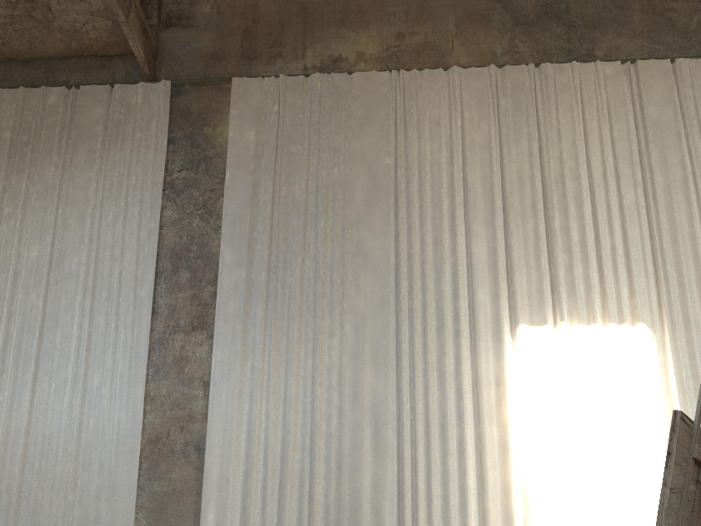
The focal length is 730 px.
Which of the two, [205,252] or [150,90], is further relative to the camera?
[150,90]

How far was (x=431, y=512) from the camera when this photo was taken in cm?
894

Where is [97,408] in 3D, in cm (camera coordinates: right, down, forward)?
(-345, 197, 976)

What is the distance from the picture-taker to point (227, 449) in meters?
9.40

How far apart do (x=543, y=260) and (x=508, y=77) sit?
3062mm

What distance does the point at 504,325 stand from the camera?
9959 millimetres

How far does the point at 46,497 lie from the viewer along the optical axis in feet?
30.4

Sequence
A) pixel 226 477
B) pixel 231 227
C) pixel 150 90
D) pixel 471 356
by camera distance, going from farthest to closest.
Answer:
1. pixel 150 90
2. pixel 231 227
3. pixel 471 356
4. pixel 226 477

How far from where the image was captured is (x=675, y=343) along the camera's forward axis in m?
9.76

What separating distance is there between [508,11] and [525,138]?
2.48 metres

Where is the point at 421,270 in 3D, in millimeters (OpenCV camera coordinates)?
(994, 115, 10405)

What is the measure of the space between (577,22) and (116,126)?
7411 mm

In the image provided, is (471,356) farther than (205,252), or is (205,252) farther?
(205,252)

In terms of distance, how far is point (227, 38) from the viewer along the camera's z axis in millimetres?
12501

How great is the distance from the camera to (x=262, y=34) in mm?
12491

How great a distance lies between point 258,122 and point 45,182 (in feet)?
11.1

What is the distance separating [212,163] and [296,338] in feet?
10.7

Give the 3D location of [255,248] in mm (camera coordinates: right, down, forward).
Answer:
(-1383, -198, 10737)

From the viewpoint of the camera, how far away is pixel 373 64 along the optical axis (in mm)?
12113

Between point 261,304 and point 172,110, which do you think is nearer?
point 261,304

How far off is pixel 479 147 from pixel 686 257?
3277 millimetres

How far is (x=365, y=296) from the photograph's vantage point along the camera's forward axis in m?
10.2

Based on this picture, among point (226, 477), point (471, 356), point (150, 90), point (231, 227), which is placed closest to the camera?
point (226, 477)
